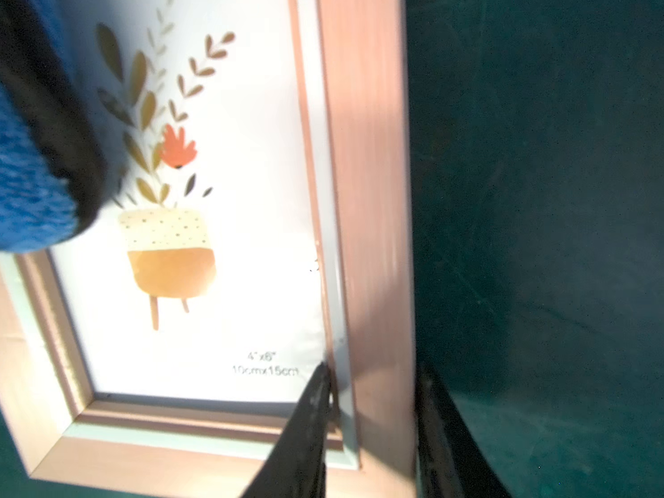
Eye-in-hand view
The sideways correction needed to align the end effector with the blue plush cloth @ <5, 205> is 8.3cm left.
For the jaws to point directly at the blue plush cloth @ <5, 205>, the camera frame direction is up.
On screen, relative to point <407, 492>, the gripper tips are higher.
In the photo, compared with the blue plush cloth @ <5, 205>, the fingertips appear lower.
